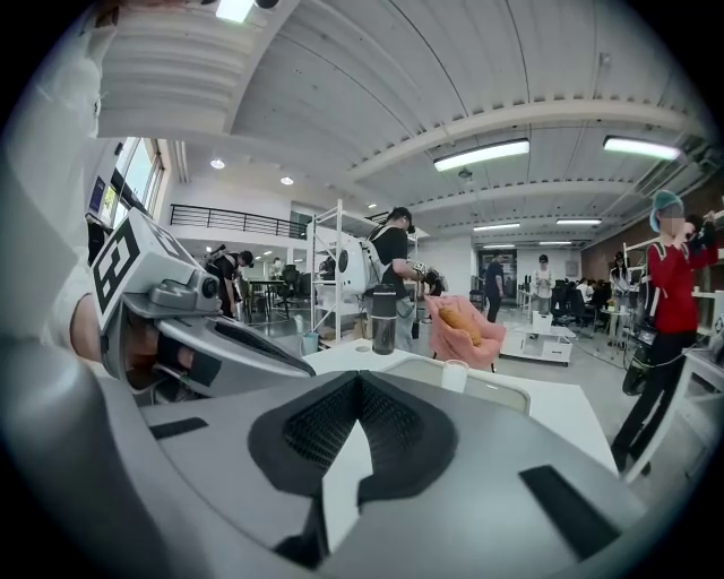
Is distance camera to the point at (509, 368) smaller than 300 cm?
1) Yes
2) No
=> 1)
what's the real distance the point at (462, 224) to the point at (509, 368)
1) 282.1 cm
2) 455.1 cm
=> 2)
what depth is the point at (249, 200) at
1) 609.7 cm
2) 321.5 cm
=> 1)
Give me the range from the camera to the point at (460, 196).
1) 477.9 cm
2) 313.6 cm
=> 2)
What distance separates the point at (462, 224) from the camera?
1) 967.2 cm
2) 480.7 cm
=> 2)
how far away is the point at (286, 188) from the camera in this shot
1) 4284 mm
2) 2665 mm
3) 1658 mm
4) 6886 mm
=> 4)
